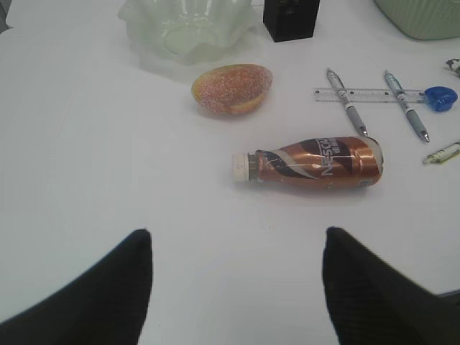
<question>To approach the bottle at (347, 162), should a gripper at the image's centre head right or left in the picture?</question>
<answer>Right</answer>
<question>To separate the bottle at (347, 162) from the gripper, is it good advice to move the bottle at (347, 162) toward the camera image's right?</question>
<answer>Yes</answer>
